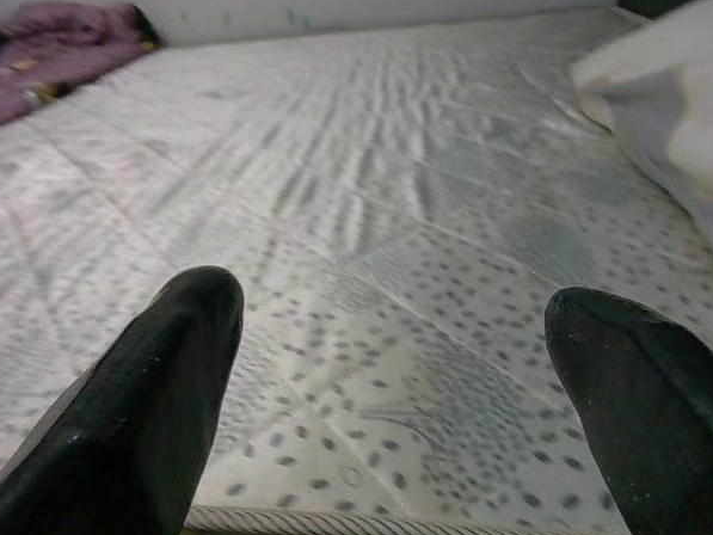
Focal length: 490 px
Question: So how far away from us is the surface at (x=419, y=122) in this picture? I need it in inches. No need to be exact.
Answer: 26 in

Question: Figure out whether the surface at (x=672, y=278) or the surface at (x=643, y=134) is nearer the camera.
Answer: the surface at (x=672, y=278)

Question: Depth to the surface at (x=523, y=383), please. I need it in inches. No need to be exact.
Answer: 11 in

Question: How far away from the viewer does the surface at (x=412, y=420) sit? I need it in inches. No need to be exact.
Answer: 10 in

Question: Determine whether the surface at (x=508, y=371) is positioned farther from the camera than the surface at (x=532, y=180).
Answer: no

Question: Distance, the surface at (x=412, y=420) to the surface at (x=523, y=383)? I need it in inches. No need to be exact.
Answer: 3 in

